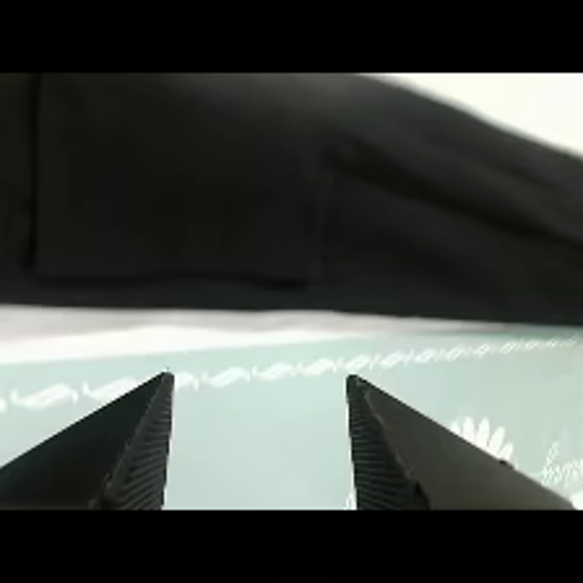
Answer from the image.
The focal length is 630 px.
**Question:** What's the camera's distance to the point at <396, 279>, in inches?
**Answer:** 17.6 inches or so.

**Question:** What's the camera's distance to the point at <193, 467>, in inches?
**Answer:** 13.8 inches or so.

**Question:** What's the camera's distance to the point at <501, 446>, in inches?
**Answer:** 20.1 inches or so.

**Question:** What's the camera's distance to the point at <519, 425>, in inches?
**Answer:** 20.7 inches or so.

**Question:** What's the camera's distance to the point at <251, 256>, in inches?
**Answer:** 14.9 inches or so.

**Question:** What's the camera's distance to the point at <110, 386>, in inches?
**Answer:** 12.8 inches or so.

